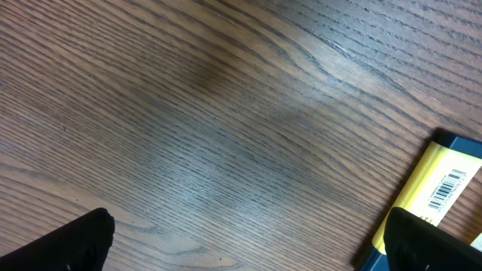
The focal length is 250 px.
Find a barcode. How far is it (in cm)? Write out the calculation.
Location: (450, 181)
Edges: (432, 208), (459, 171)
Size in the image = sqrt((459 - 432)^2 + (208 - 171)^2) = 46 px
Physical size ≈ 2.5 cm
Depth = focal length * physical size / size in the image = 250 * 2.5 / 46 = 13.6 cm
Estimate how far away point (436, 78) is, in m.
0.129
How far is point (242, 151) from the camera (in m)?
0.155
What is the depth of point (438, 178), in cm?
13.3
